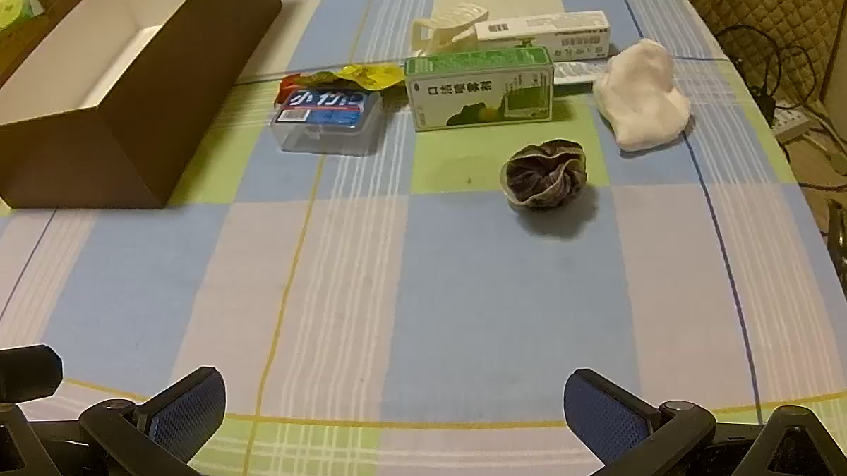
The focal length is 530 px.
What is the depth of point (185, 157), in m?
0.451
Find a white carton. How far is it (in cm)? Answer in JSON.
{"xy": [544, 30], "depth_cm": 43.1}
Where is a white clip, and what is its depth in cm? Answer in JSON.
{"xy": [448, 23], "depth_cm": 44.4}
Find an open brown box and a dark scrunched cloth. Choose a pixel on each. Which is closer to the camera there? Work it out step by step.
Open brown box: pixel (127, 126), depth ≈ 37.0 cm
Dark scrunched cloth: pixel (548, 175), depth ≈ 32.8 cm
Depths: 32.8 < 37.0
Answer: dark scrunched cloth
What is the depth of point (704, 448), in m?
0.074
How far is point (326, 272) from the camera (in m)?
0.357
